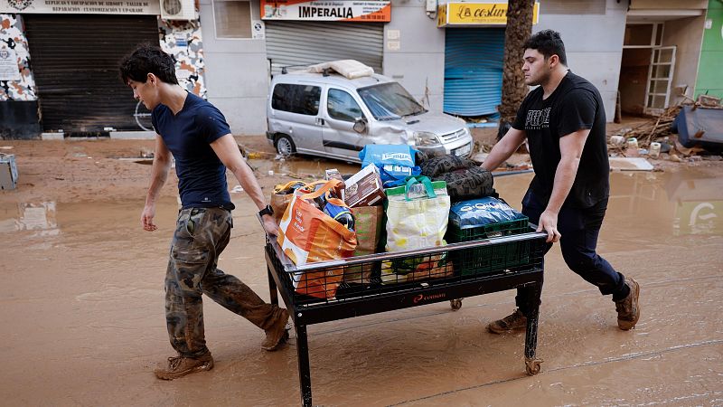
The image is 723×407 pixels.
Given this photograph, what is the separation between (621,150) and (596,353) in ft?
26.0

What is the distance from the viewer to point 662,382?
10.3ft

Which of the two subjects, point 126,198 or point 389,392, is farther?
point 126,198

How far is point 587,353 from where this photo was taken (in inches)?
136

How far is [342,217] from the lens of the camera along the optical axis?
101 inches

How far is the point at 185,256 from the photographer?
3023mm

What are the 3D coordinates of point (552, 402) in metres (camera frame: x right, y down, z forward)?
(1.12, 1.16, 2.98)

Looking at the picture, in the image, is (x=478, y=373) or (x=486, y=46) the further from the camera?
(x=486, y=46)

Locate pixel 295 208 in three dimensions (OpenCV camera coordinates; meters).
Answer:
(-0.33, 0.03, 2.60)

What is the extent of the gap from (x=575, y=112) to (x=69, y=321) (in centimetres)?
387

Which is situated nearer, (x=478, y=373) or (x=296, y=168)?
(x=478, y=373)

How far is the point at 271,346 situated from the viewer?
11.5ft

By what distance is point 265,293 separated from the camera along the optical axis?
4383 mm

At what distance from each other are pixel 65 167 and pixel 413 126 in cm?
628

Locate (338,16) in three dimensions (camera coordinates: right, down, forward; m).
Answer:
(-0.58, -4.72, 12.90)

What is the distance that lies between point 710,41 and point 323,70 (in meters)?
11.3

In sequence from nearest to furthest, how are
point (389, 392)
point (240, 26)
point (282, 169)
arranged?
point (389, 392) < point (282, 169) < point (240, 26)

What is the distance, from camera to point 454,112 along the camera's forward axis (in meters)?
14.3

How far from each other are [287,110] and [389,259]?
7994 millimetres

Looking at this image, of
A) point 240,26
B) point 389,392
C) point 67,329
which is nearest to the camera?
point 389,392

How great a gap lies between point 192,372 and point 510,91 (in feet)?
28.0

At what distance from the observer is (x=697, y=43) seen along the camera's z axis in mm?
14266

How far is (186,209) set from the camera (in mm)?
3076
